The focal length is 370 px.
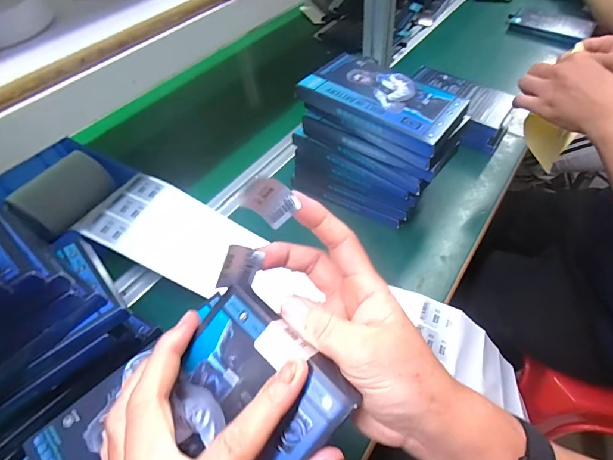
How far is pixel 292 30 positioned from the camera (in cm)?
84.2

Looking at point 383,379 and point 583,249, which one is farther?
point 583,249

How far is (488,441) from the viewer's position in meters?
0.20

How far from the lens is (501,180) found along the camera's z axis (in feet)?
1.67

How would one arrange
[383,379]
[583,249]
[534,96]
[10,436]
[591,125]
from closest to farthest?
[383,379], [10,436], [591,125], [534,96], [583,249]

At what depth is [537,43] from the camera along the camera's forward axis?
27.89 inches

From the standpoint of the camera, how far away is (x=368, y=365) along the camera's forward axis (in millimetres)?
194

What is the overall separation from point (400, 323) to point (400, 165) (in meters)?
0.22

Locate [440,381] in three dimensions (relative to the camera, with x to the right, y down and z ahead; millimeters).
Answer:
(75, 84, 200)

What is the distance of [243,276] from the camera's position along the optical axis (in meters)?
0.24

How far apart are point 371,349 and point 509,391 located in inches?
12.91

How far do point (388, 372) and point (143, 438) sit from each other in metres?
0.12

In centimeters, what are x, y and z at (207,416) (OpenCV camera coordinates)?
(-5.4, 10.4, 21.6)

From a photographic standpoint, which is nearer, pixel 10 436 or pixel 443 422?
pixel 443 422

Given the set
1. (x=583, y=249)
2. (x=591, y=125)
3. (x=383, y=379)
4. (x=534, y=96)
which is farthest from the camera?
(x=583, y=249)

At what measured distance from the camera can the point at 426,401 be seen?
0.636 feet

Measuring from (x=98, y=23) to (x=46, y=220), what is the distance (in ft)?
0.78

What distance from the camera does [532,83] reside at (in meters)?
0.40

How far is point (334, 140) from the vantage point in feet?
1.41

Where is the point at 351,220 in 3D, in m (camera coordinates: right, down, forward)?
(0.064, -0.013, 0.508)

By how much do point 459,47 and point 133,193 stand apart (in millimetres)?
649

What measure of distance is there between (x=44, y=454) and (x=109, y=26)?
1.153ft
